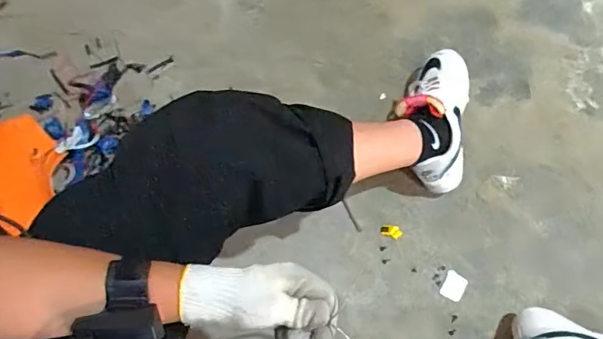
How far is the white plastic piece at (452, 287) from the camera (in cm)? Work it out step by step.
Endpoints: (458, 274), (447, 298)
True size ≈ 5.0 cm
Size in the image = √((458 - 447)² + (298 - 274)²) = 26 px
Focal length ≈ 470 px
Depth = focal length · true size / size in the image = 470 · 5.0 / 26 = 90.4 cm
